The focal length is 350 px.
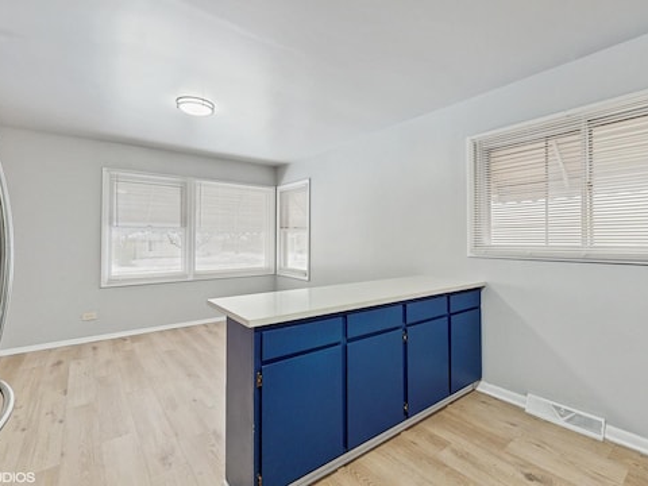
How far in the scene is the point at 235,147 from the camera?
487 cm

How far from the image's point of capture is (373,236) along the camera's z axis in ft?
13.2

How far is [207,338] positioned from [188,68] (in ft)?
10.5

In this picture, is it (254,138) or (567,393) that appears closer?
(567,393)

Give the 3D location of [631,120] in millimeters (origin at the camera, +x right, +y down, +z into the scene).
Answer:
(1975, -784, 2028)

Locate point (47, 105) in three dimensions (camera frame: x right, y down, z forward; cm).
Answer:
(-253, -127, 351)

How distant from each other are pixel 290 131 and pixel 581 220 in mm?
3036

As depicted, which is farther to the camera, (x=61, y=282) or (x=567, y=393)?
(x=61, y=282)

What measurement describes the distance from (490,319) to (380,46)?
2.25m

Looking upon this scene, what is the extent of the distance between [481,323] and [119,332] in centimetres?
441

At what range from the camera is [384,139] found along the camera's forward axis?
386 cm

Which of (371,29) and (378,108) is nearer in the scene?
(371,29)

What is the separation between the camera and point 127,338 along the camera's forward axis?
15.4ft

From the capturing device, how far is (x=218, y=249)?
557 centimetres

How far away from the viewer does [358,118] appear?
3538 millimetres

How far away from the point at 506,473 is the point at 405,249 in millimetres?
2145

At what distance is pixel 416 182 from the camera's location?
3451mm

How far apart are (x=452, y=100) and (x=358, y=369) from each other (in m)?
2.44

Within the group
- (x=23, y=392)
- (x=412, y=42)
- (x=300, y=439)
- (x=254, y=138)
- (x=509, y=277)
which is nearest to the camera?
(x=300, y=439)

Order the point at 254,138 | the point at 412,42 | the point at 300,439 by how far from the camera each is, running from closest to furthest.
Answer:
the point at 300,439
the point at 412,42
the point at 254,138

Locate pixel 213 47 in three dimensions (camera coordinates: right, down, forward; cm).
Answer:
(-70, -127, 234)

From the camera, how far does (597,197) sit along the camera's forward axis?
2184 millimetres

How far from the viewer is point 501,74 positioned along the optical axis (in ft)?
8.25
